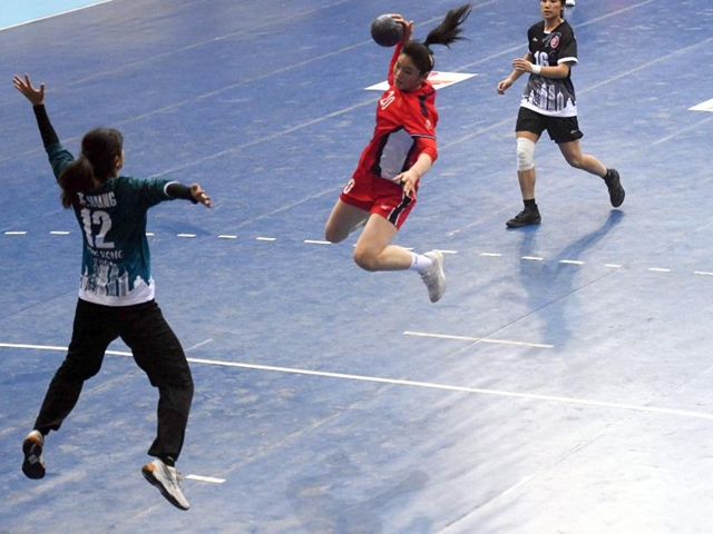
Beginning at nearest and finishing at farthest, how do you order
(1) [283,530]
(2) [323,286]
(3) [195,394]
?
(1) [283,530]
(3) [195,394]
(2) [323,286]

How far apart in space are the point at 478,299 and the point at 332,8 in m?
12.8

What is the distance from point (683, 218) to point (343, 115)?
5343mm

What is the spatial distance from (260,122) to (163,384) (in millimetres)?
9416

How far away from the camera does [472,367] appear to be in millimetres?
10937

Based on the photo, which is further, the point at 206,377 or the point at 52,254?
the point at 52,254

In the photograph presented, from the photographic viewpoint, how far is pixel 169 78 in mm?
20527

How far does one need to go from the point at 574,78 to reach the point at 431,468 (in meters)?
10.1

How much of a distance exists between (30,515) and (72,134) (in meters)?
9.54

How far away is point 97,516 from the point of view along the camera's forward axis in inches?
357

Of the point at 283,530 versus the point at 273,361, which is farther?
the point at 273,361

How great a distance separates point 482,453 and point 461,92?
9.70 metres

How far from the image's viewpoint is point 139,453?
32.6 feet

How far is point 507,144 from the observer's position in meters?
16.6

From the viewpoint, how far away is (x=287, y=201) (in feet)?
49.6

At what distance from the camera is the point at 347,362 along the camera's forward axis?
36.7ft

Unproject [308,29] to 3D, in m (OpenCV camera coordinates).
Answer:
(-0.69, -3.37, 22.92)

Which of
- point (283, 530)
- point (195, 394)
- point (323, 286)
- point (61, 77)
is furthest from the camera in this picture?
point (61, 77)

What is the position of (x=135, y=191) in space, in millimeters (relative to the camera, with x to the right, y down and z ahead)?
(-1170, -398, 8560)

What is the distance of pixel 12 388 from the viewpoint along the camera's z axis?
1114 cm

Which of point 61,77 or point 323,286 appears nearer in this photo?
point 323,286

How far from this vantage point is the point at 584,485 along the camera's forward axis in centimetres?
905

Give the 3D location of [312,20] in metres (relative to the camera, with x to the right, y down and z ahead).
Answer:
(-0.64, -3.59, 23.52)
